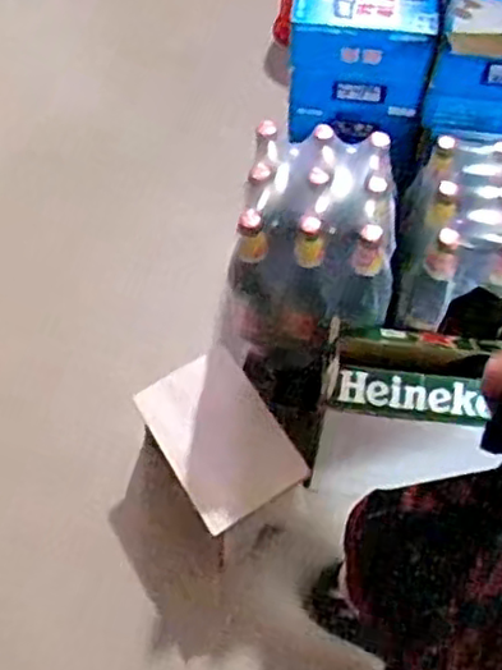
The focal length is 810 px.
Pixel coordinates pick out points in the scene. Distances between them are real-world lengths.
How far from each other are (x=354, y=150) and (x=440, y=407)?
1.129ft

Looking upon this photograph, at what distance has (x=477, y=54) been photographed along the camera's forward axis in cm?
107.6

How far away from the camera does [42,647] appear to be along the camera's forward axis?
1.31 meters

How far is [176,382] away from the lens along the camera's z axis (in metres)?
1.29

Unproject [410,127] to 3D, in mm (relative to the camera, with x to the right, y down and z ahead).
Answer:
(250, -326, 1250)

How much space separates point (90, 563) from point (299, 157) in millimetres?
755

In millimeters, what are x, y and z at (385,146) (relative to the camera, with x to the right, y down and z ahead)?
(174, -245, 1036)

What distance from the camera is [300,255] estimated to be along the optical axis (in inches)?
39.65

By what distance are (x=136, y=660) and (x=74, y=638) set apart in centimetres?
10.2

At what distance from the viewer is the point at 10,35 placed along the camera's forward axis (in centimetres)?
197.6

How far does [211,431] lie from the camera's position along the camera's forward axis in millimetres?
1248

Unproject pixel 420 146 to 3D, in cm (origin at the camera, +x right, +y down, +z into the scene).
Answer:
(26.3, -29.3, 124.1)

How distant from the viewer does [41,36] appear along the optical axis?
200.8 centimetres

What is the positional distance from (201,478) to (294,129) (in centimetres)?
56.8

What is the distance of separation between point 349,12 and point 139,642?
1006mm

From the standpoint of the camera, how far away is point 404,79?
1165mm

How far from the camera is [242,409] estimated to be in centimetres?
127.5

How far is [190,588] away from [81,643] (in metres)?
0.19
